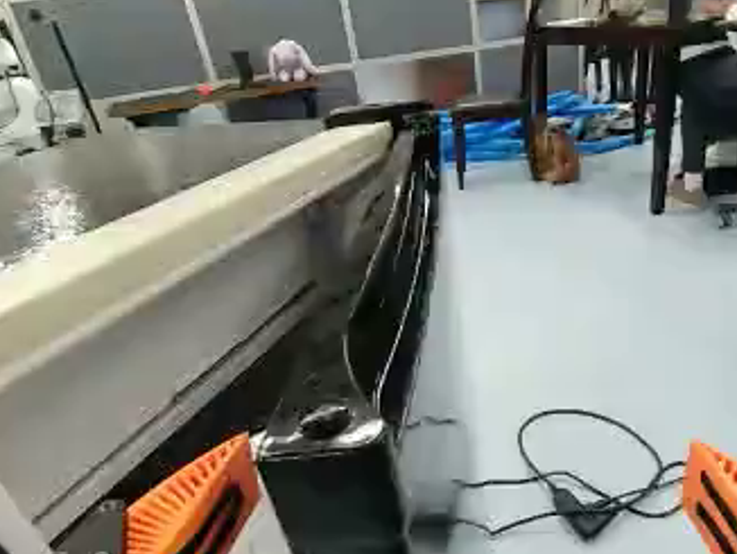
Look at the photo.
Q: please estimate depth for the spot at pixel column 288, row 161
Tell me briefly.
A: Looks like 41 centimetres.
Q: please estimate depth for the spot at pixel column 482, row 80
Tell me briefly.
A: Looks like 391 centimetres.
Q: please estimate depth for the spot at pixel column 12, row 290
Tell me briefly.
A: Looks like 25 centimetres.
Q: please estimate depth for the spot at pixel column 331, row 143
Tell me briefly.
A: Looks like 46 centimetres.
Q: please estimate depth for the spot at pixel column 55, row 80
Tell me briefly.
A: Looks like 335 centimetres.
